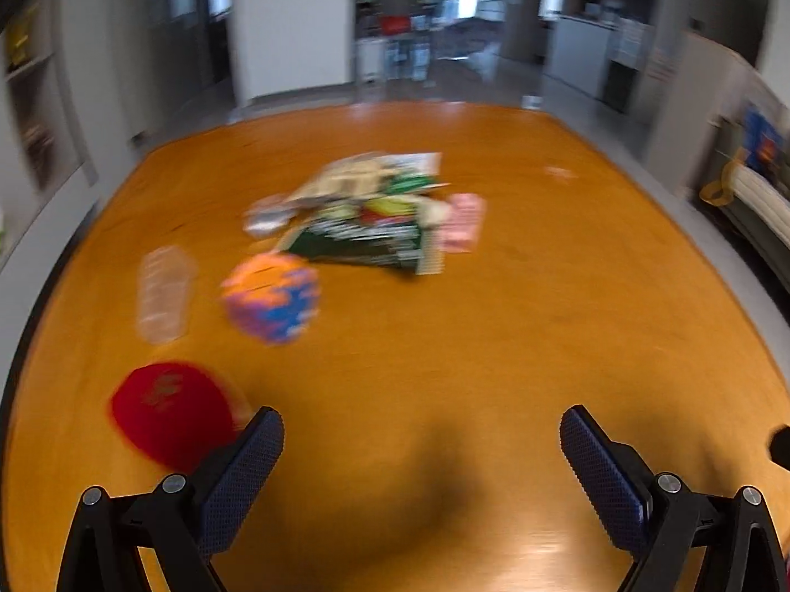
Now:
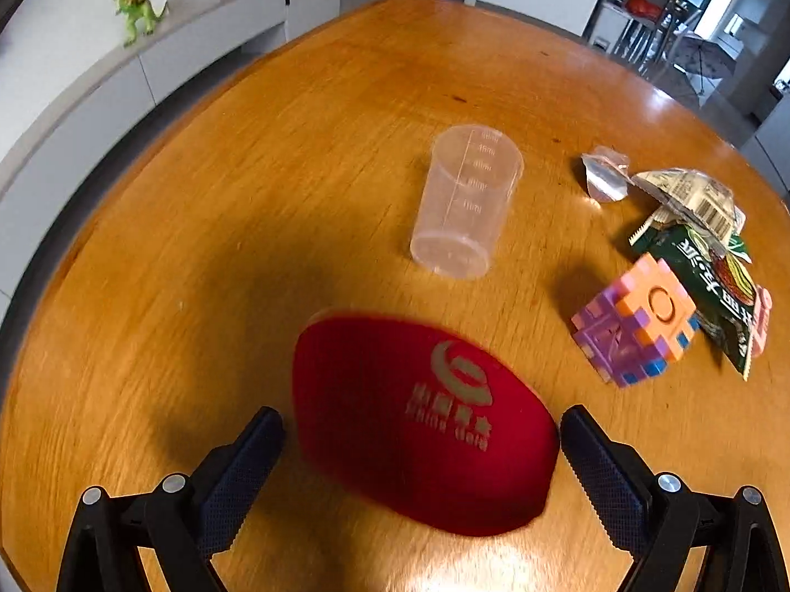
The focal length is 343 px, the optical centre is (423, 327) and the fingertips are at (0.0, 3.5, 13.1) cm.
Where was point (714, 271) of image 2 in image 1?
[359, 221]
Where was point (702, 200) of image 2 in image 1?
[336, 181]
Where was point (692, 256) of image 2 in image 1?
[323, 228]
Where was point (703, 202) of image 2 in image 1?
[339, 181]
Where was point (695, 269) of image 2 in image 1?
[318, 235]
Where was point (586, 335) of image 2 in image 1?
[247, 327]
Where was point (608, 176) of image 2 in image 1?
[267, 217]
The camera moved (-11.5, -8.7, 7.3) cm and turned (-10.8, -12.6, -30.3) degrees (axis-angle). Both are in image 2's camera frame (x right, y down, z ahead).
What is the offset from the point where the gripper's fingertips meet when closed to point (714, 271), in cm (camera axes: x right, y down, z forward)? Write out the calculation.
Same point in image 1: (359, 221)
Lens distortion: too large to triangulate
Depth by eye ~ 14.2 cm
Right of the camera ~ 16.8 cm
Down from the camera ~ -3.2 cm
From the fingertips = (right, down, depth) - fingertips = (16.8, -3.2, 14.2) - (0.0, 3.5, 13.1) = (16.8, -6.7, 1.1) cm
Would closing now pinch that exact spot? no
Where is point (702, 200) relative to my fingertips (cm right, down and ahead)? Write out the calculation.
Same point in image 1: (336, 181)
Lens distortion: too large to triangulate
Depth by eye ~ 15.0 cm
Right of the camera ~ 17.5 cm
Down from the camera ~ -8.0 cm
From the fingertips = (right, down, depth) - fingertips = (17.5, -8.0, 15.0) - (0.0, 3.5, 13.1) = (17.5, -11.5, 1.9) cm
Would closing now pinch that exact spot? no
